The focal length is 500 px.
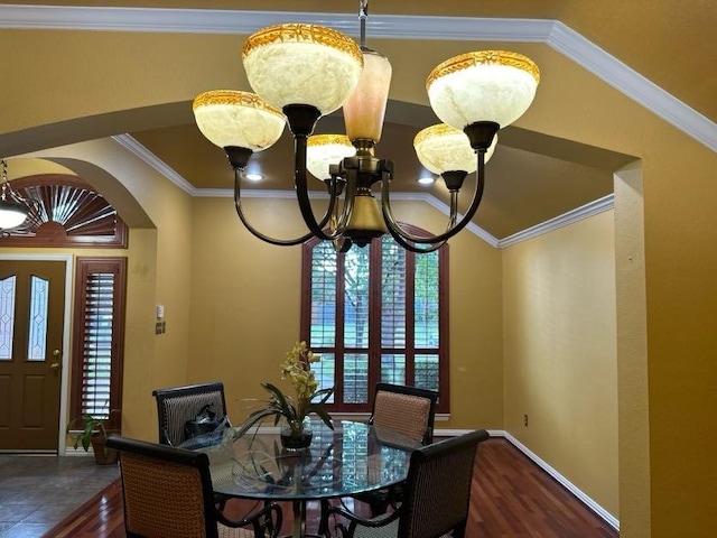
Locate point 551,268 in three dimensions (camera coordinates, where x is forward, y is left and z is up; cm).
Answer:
(429, -167, 0)

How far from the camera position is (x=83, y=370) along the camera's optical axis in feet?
15.4

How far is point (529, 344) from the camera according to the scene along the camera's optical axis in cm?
485

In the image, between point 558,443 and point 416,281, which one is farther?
point 416,281

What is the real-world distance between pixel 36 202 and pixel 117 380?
6.06ft

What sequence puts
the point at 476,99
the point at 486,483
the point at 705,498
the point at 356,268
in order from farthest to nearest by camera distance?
1. the point at 356,268
2. the point at 486,483
3. the point at 705,498
4. the point at 476,99

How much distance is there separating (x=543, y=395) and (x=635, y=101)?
10.3 feet

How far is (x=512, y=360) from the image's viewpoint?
17.5ft

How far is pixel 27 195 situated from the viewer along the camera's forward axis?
15.2ft

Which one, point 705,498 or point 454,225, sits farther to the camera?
point 705,498

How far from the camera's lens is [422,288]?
561 cm

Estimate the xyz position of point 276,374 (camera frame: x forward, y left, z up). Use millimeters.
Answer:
(5457, 907, -1166)

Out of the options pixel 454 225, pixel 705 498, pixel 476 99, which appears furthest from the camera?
pixel 705 498

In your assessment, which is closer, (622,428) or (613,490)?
(622,428)

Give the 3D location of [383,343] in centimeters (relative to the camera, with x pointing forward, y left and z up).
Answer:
(554, -28, -83)

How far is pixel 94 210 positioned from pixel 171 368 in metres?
1.69

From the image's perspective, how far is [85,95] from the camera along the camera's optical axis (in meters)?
1.88

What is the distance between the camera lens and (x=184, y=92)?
1881 millimetres

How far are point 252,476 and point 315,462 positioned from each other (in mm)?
327

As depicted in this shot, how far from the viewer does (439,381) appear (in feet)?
18.2

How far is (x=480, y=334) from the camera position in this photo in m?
5.59

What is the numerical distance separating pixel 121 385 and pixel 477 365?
3681 millimetres

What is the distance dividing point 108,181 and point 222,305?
214cm
